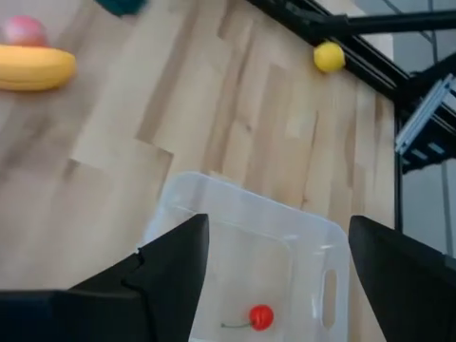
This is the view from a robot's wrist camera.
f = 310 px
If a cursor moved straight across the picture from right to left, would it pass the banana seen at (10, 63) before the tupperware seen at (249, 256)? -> no
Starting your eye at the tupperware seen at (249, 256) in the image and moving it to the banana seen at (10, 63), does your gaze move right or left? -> left
